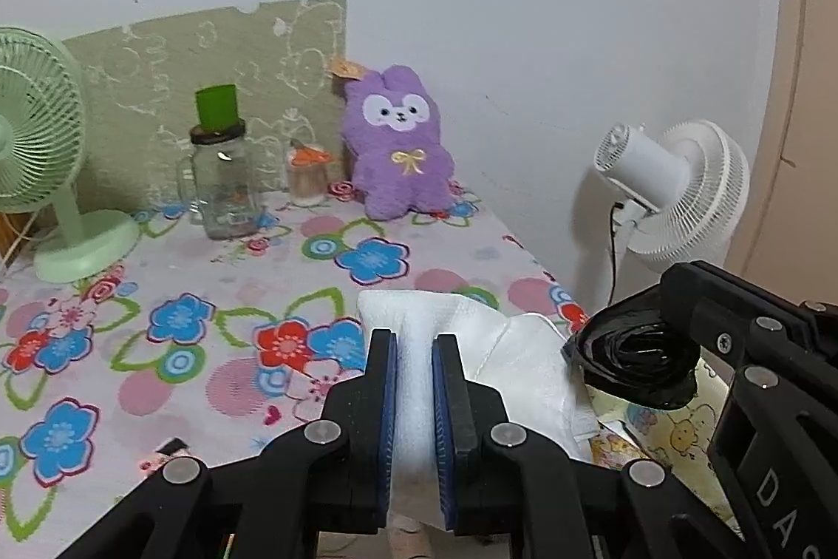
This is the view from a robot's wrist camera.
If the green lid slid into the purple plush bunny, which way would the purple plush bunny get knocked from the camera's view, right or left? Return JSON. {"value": "right"}
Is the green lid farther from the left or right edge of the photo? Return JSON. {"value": "right"}
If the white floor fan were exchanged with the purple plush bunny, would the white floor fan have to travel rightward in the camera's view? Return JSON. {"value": "no"}
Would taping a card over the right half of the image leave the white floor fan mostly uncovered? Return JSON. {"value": "no"}
